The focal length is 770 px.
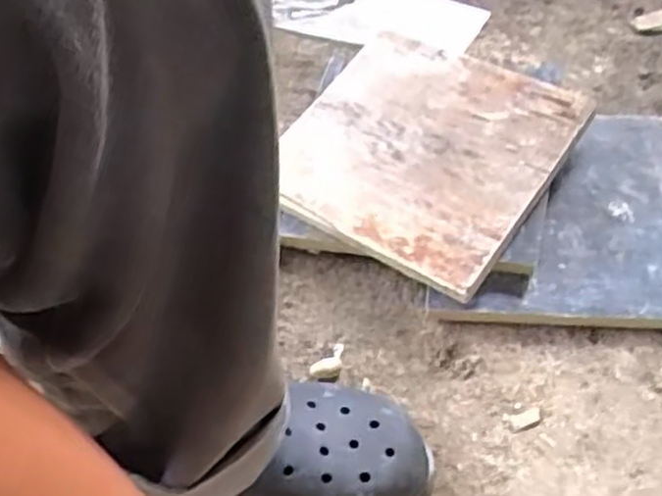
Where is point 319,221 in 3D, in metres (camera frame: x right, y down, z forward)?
(-0.011, -0.024, 0.698)

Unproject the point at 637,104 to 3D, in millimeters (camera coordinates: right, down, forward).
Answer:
(340, -159, 840)

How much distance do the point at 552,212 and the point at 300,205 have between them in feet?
0.765

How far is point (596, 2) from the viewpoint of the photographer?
972 millimetres

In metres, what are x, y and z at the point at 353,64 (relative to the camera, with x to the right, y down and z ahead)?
(0.024, -0.197, 0.825)

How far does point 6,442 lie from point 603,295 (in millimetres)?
567

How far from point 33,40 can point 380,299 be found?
558mm

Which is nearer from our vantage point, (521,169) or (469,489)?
(469,489)

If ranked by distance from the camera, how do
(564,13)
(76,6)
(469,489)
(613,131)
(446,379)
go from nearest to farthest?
(76,6) → (469,489) → (446,379) → (613,131) → (564,13)

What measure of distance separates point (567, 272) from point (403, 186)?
0.541 feet

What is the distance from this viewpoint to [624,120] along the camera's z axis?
30.72 inches

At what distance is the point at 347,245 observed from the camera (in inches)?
27.26

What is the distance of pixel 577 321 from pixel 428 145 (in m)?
0.217

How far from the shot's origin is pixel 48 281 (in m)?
0.230

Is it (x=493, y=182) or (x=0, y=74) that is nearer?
(x=0, y=74)

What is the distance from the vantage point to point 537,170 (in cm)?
69.0

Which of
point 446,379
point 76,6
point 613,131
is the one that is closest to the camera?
point 76,6

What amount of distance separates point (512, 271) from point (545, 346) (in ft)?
0.230

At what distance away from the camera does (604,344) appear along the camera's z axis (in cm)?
64.4

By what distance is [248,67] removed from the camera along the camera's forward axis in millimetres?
216

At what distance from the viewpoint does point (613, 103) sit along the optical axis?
0.839 metres

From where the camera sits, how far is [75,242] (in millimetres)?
214

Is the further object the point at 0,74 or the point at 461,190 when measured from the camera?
the point at 461,190
